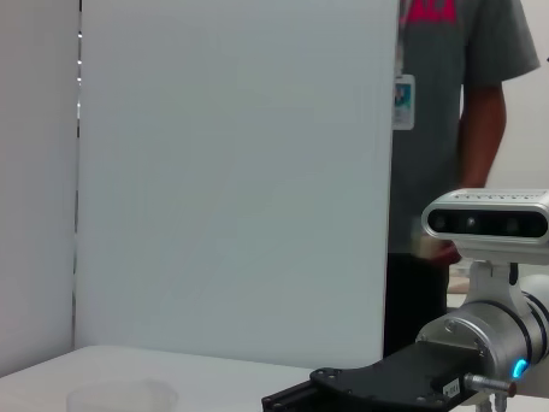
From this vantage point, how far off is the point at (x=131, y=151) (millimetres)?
Maybe 896 millimetres.
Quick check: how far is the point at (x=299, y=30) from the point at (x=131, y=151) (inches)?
Approximately 9.8 inches.
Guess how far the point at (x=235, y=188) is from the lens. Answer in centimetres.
I'd estimate 86.3 centimetres.
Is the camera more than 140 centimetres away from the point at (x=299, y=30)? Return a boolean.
False
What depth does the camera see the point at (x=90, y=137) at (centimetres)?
It's about 90.9 centimetres away.
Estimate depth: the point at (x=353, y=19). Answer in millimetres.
Its depth is about 824 millimetres.
